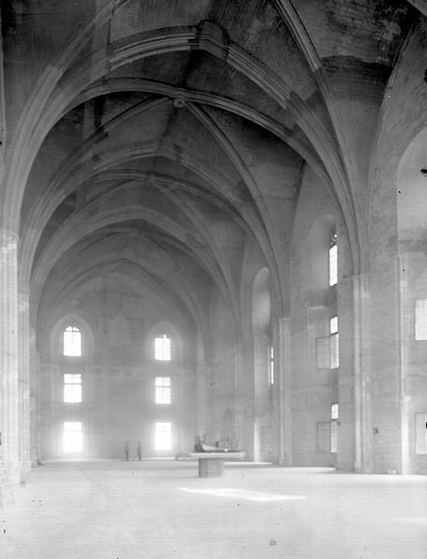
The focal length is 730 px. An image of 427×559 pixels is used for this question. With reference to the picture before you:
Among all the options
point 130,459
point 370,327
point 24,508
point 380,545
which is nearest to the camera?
point 380,545

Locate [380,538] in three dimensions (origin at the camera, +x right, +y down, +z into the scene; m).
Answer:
(1.90, 2.93, 8.30)

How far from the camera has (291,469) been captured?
25.7m

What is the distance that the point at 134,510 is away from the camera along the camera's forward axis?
1177 centimetres

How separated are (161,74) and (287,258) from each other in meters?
9.51

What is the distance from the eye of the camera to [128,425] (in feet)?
152

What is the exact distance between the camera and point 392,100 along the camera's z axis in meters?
21.9

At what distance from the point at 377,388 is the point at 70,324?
27.8m

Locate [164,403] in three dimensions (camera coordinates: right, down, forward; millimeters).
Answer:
(-3163, 8042, 47375)

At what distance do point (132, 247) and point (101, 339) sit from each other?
7036 millimetres

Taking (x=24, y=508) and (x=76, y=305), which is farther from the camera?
(x=76, y=305)

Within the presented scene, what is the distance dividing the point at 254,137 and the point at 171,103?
11.5 ft

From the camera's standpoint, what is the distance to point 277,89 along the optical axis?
22.9m

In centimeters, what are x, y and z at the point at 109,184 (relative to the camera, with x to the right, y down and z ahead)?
(-477, -438, 3362)

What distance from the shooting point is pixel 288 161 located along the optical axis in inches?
1130

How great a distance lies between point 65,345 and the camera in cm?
4609

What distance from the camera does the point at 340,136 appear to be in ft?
74.6

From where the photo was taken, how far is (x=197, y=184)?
32.4 metres

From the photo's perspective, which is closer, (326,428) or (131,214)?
(326,428)

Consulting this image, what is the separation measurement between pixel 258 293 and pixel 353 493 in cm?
2194

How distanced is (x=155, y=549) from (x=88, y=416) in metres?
38.9

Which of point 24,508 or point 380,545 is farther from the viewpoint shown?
point 24,508

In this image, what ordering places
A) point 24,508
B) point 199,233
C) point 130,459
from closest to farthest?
1. point 24,508
2. point 199,233
3. point 130,459
